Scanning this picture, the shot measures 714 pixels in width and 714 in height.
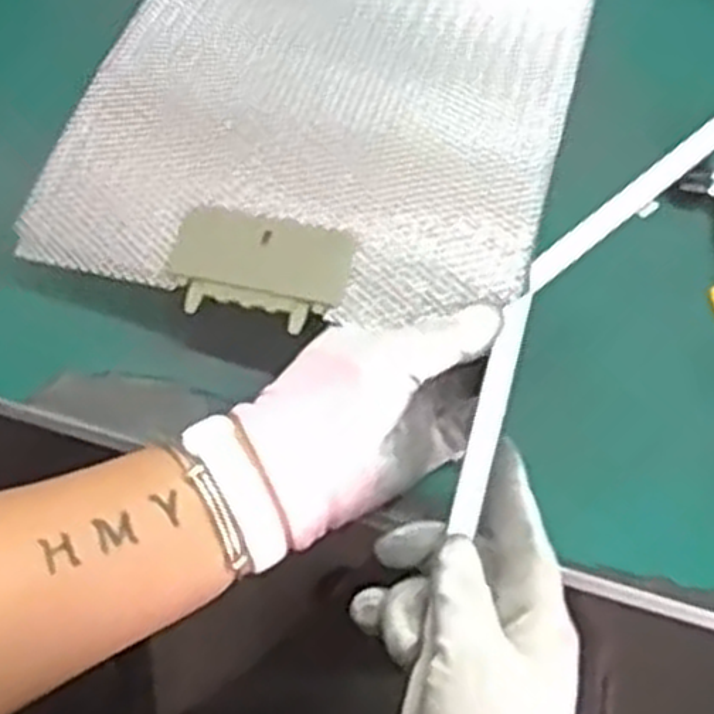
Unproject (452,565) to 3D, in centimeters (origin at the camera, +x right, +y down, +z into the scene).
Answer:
(3.9, 8.7, 46.1)

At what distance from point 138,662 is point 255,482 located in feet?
0.951

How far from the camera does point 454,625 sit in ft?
1.445

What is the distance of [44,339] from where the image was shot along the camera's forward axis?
0.536m

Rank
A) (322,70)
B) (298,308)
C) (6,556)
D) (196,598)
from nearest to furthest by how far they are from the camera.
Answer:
(6,556), (196,598), (298,308), (322,70)

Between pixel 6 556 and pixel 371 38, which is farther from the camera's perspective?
pixel 371 38

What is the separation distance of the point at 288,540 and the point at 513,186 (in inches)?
8.25

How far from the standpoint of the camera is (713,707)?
1297mm

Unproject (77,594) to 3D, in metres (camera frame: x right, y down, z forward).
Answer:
(-0.109, 0.092, 0.415)

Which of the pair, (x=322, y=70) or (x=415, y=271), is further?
(x=322, y=70)

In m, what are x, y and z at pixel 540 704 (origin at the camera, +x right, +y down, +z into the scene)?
(0.069, 0.134, 0.431)

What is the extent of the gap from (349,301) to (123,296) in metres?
0.123

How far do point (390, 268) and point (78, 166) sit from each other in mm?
169

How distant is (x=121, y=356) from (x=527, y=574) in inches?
8.92

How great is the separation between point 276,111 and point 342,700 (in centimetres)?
33.5

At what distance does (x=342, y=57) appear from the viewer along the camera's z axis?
58.8 centimetres

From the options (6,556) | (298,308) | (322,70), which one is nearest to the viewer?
(6,556)

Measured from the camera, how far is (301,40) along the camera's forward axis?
23.27 inches

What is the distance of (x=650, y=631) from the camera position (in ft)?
4.366

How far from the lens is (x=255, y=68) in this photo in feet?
1.892

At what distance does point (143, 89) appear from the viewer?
565 mm

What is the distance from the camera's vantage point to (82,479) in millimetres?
441

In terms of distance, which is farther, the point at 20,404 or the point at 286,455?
the point at 20,404
